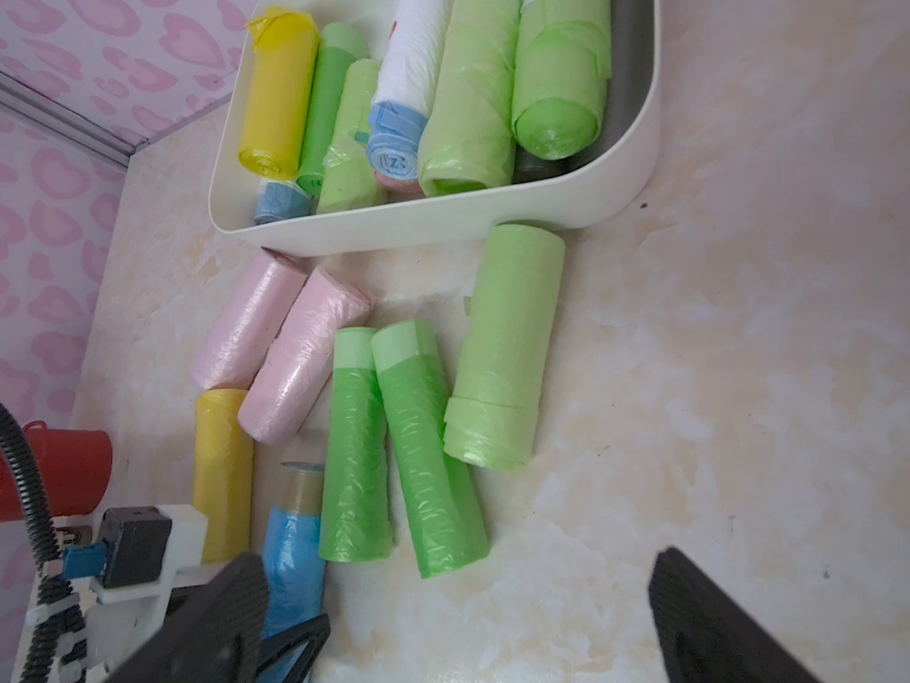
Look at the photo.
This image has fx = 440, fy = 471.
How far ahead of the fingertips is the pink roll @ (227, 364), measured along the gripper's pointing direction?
The pink roll @ (227, 364): 0.264 m.
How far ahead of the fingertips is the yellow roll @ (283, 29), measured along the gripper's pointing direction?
The yellow roll @ (283, 29): 0.380 m.
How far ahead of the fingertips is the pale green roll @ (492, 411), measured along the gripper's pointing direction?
The pale green roll @ (492, 411): 0.140 m.
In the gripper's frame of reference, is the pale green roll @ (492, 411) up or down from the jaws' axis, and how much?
The gripper should go 0.062 m down.
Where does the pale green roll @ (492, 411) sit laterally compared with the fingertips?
Estimate: 0.022 m right.
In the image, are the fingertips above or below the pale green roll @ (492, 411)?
The fingertips appear below the pale green roll @ (492, 411) in the image.
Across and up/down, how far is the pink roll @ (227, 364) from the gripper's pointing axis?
Go 0.197 m left and 0.110 m down.
